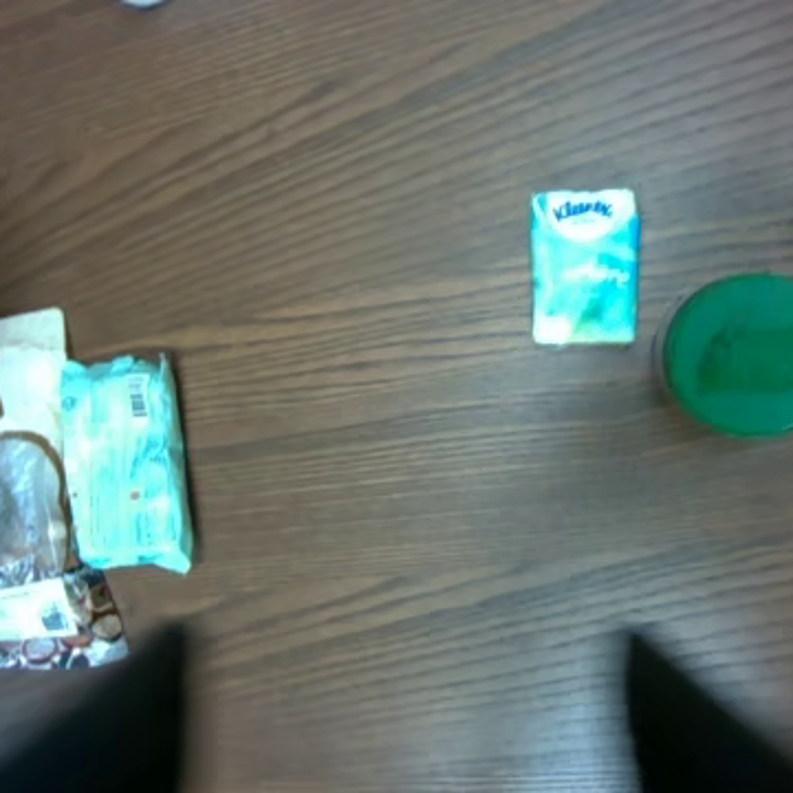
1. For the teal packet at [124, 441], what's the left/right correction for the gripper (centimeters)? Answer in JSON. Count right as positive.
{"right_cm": -17.8}
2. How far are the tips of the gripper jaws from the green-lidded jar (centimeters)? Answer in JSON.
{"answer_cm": 23.2}
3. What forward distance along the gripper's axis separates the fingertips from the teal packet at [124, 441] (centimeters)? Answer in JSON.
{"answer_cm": 29.7}
